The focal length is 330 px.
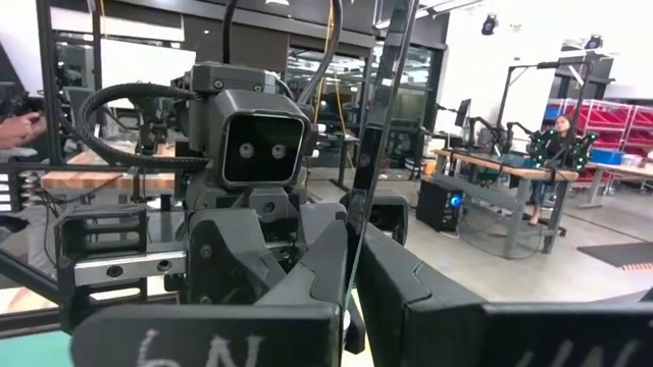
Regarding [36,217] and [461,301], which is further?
[36,217]

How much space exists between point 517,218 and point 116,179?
3.178 m

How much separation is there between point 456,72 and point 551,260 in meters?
3.382

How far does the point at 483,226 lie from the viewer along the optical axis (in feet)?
12.188

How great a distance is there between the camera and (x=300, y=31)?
4.935 m

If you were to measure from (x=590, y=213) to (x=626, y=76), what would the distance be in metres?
2.265

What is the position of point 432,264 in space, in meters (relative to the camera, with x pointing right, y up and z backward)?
(0.905, -0.704, -2.781)

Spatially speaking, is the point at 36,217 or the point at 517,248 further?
the point at 517,248

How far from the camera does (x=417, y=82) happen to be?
18.909 feet

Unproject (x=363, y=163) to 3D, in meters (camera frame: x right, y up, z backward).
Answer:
(0.011, 0.005, -0.094)

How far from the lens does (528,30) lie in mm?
4790

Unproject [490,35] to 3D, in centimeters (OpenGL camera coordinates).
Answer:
(254.1, 222.8, -503.9)

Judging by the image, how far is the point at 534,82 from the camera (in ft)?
13.363

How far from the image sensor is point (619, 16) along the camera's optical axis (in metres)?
4.382

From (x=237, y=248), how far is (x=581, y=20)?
6.062 meters

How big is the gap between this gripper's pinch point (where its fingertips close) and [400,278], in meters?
0.041

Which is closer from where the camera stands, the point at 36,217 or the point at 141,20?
the point at 36,217

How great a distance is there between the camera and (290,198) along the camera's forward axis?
189 millimetres

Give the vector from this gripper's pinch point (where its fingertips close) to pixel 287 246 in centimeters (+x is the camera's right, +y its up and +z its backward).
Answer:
(-3.0, -1.6, -6.8)

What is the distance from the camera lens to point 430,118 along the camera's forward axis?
222.33 inches

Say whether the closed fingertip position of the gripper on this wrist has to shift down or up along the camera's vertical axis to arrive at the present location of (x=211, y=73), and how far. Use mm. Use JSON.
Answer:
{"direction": "up", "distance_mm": 81}

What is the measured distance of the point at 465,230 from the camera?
3.640m

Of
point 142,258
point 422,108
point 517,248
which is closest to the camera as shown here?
point 142,258

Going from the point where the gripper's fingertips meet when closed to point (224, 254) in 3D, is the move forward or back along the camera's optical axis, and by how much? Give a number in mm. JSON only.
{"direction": "forward", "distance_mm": 36}

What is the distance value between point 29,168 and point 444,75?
217.15 inches

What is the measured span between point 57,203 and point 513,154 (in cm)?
374.9

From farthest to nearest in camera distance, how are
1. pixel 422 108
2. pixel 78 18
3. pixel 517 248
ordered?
pixel 422 108
pixel 78 18
pixel 517 248
